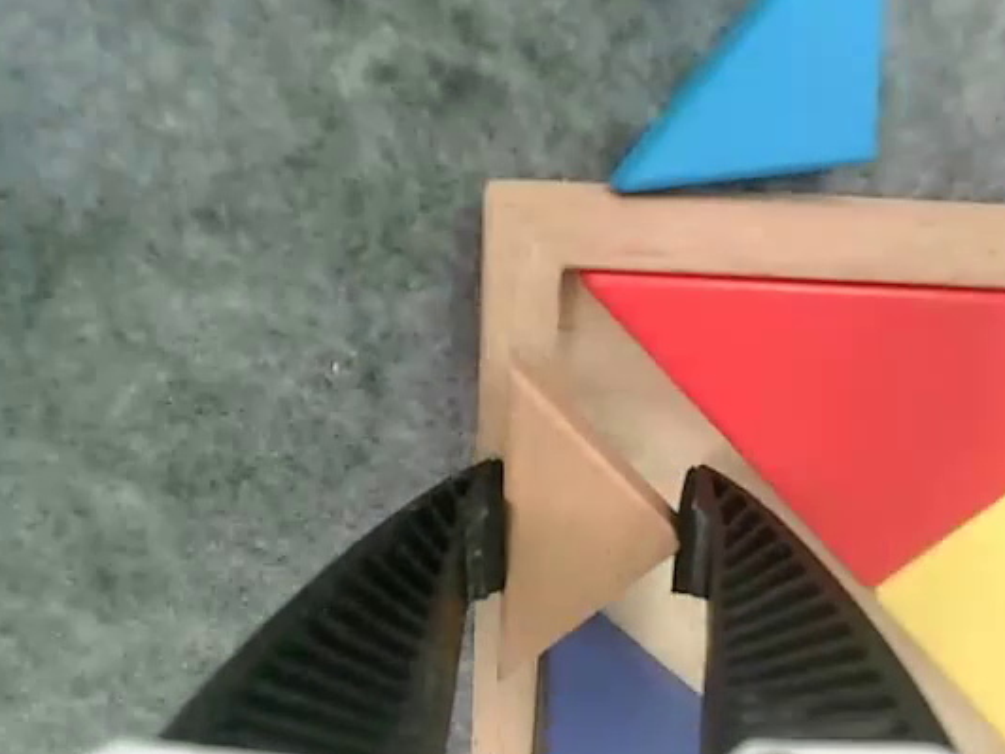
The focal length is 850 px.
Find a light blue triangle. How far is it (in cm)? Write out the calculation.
Location: (788, 76)
Endpoints: (731, 31), (875, 150)
Size in the image = sqrt((875 - 731)^2 + (150 - 31)^2) = 187 px
Real size ≈ 2.4 cm
Depth = focal length * real size / size in the image = 850 * 2.4 / 187 = 10.9 cm
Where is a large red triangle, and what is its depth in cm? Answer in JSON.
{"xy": [885, 397], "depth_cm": 12.0}
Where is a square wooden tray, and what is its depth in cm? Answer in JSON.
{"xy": [769, 233], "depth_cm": 11.0}
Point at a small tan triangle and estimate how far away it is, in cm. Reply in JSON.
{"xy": [565, 558], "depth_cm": 11.4}
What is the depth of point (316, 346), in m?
0.123
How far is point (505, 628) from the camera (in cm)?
12.0
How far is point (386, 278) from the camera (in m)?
0.120
